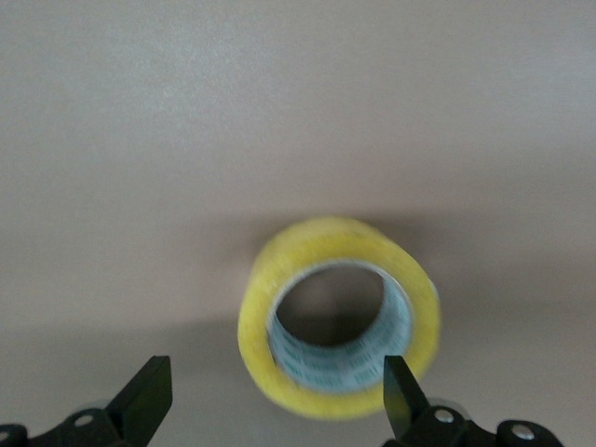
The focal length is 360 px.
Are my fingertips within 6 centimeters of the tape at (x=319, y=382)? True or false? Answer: true
